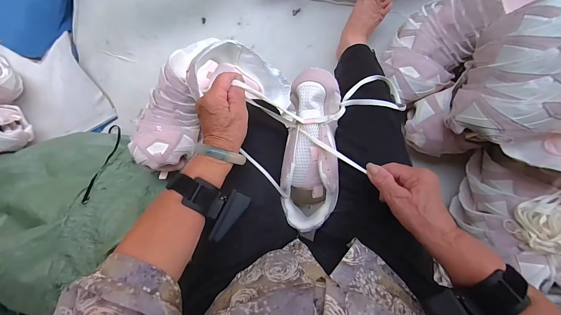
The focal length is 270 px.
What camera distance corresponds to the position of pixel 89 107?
0.851 m

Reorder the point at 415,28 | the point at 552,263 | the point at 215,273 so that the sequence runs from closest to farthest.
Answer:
the point at 215,273, the point at 552,263, the point at 415,28

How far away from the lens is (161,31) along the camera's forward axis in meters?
0.818

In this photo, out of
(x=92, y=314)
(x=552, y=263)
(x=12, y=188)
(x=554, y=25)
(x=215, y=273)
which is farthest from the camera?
(x=12, y=188)

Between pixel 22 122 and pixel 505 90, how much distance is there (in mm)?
1214

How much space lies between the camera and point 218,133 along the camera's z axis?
12.98 inches

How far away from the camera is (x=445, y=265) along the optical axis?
28.5cm

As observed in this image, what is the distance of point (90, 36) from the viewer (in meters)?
0.834

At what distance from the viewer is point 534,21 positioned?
0.456 m

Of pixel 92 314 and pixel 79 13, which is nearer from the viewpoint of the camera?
pixel 92 314

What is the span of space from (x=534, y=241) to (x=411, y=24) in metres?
0.522

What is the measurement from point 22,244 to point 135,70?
0.539m

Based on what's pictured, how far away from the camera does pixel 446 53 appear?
617 mm

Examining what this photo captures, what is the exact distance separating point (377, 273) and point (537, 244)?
42.4cm

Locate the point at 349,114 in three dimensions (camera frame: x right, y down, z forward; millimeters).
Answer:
(113, -71, 448)

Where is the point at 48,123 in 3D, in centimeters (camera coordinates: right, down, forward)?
(-74.3, -10.8, 87.3)

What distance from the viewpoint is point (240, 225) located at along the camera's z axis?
0.386 metres

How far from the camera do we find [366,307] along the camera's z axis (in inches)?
9.00

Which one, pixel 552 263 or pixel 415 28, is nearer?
pixel 552 263

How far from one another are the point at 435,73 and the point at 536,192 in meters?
0.316

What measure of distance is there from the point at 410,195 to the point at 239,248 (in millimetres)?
230

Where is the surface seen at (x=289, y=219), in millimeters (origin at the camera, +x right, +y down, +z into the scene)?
(14, 97, 423)

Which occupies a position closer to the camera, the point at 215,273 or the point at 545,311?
the point at 545,311
